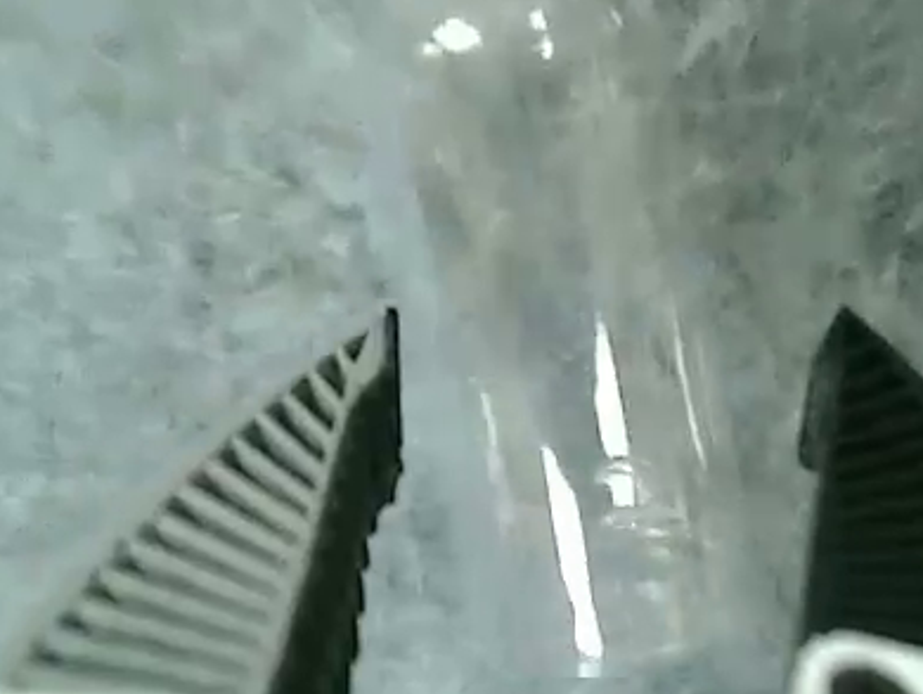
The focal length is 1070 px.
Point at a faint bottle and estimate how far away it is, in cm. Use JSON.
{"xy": [536, 140], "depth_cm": 16.7}
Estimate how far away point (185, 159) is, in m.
0.169
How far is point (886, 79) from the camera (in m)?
0.164
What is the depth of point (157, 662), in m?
0.081
